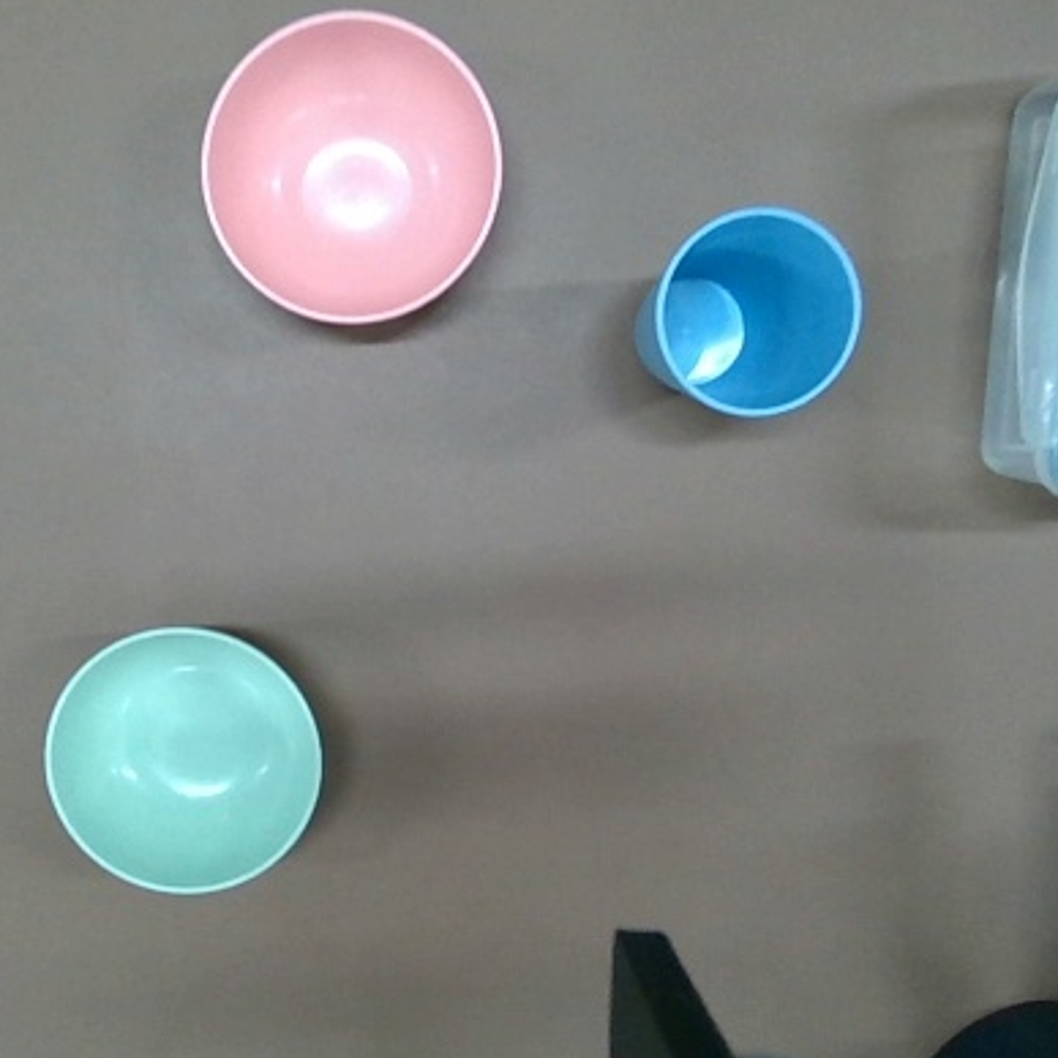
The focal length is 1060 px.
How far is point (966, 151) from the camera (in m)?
0.514
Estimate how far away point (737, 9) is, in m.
0.507
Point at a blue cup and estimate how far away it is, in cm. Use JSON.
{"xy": [745, 328], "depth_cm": 52.2}
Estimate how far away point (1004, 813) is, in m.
0.561
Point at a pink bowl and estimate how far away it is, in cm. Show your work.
Location: (353, 145)
Edges: (351, 12), (351, 323)
Size in pixels = 323 - 12 = 311 px
Physical size ≈ 13.5 cm
Distance = focal length · physical size / size in pixels = 1060 · 13.5 / 311 = 46.0 cm
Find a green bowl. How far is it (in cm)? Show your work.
Location: (184, 740)
Edges: (47, 760), (320, 760)
Size in pixels = 320 - 47 = 273 px
Physical size ≈ 13.4 cm
Distance = focal length · physical size / size in pixels = 1060 · 13.4 / 273 = 52.0 cm
